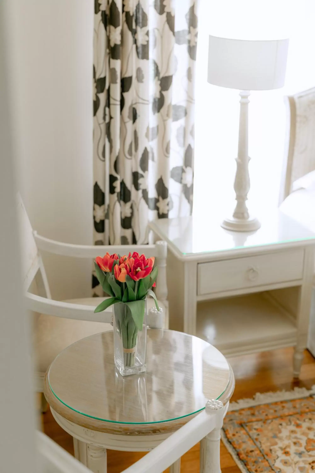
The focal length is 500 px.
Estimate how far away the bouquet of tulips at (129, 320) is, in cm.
127.7
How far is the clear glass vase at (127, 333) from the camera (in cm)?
134.1
